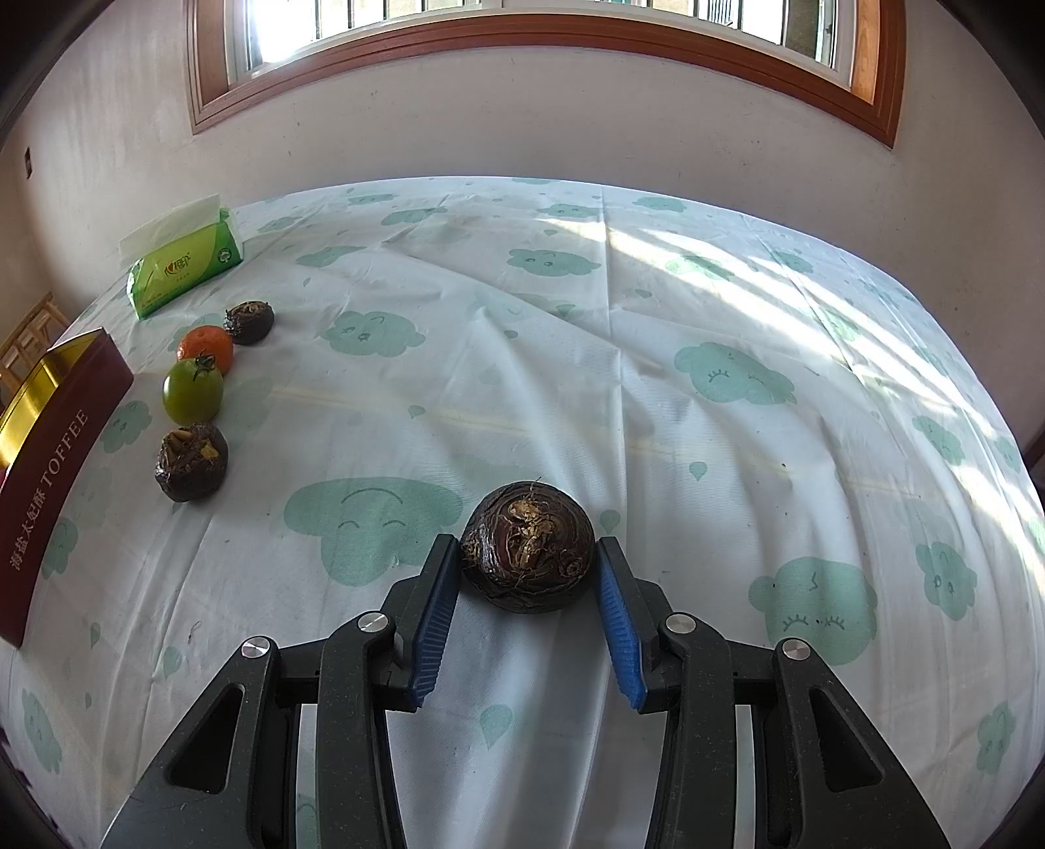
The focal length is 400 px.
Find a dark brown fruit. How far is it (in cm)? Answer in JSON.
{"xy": [528, 541], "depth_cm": 10.5}
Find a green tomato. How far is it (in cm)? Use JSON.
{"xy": [194, 387], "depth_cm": 14.6}
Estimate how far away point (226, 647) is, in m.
0.10
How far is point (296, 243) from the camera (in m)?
0.32
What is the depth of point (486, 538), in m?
0.11
